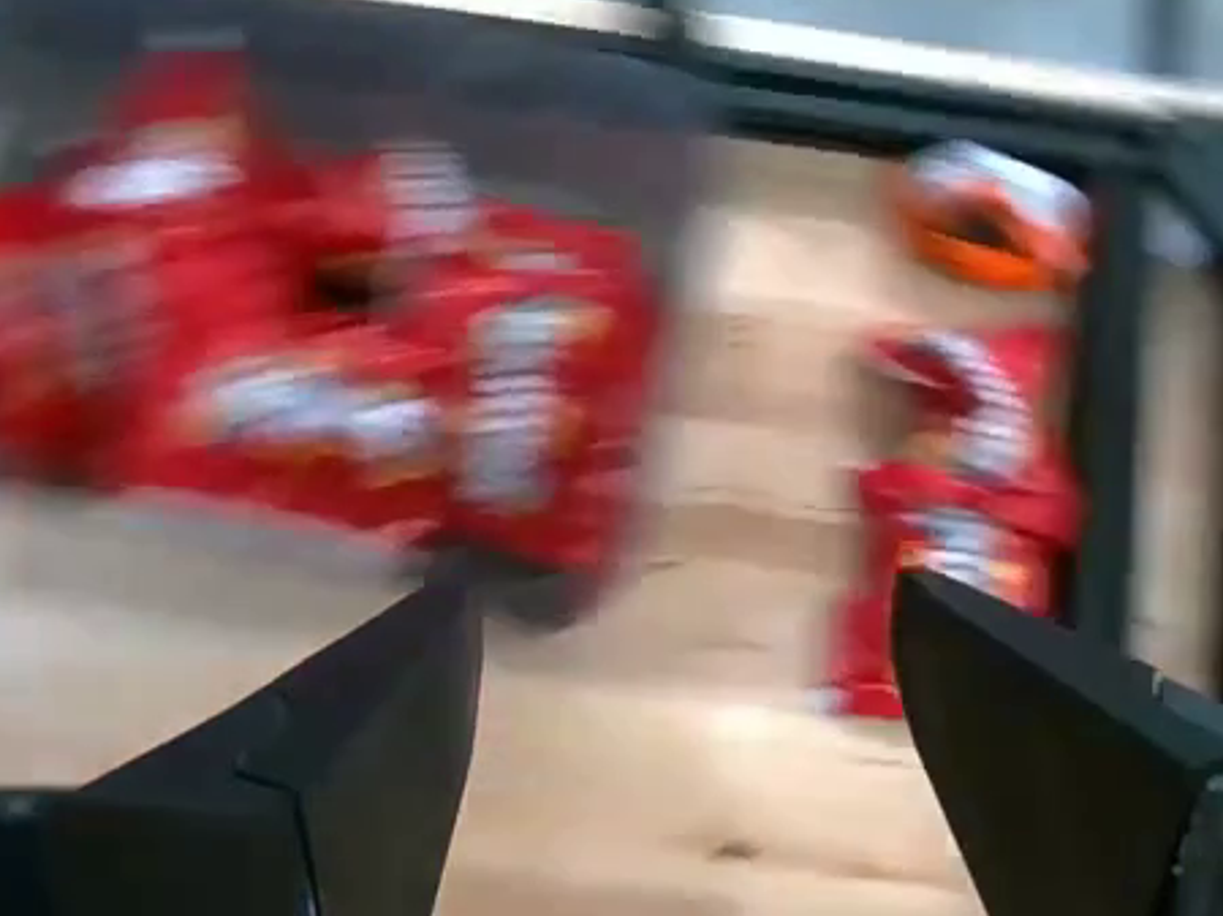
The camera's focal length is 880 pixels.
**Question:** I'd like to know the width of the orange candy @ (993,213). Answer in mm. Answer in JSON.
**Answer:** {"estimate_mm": 40}

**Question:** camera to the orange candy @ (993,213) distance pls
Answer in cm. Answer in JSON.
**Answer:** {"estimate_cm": 27.6}

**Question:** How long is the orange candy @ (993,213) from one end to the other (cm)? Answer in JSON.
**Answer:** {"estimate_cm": 6.3}

